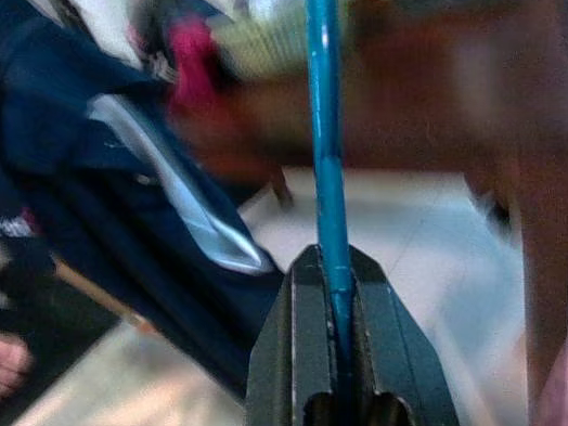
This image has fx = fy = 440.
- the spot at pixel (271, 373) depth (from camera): 71 mm.
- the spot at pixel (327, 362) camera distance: 70 mm.
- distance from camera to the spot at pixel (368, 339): 73 mm.
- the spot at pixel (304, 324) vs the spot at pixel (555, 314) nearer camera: The spot at pixel (304, 324).
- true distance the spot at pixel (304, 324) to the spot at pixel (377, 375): 15 mm.
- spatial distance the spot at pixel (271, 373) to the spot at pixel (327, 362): 9 mm.
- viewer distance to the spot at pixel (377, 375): 68 mm.
